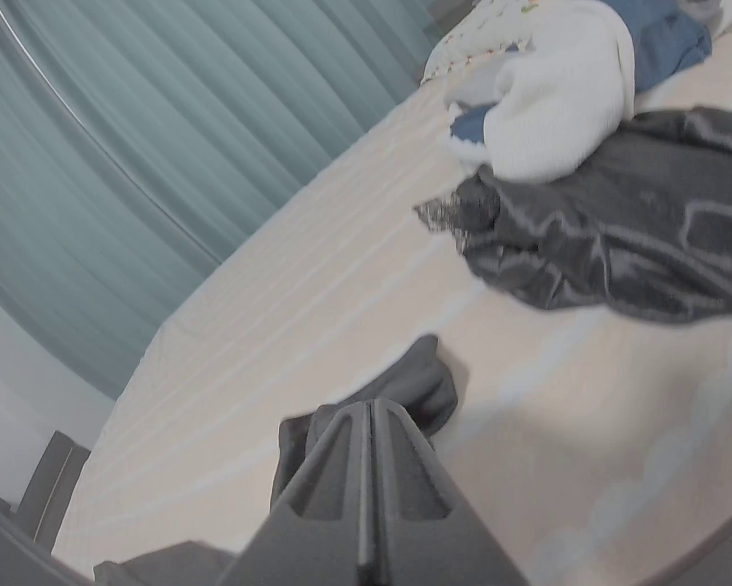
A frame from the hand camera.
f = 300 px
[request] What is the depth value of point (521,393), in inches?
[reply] Point (521,393) sits about 5.5 in away.
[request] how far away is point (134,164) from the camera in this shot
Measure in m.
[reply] Close to 1.109 m.
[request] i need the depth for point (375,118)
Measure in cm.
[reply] About 124.7 cm.
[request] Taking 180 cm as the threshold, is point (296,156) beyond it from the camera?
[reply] no
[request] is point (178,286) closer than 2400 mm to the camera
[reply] yes
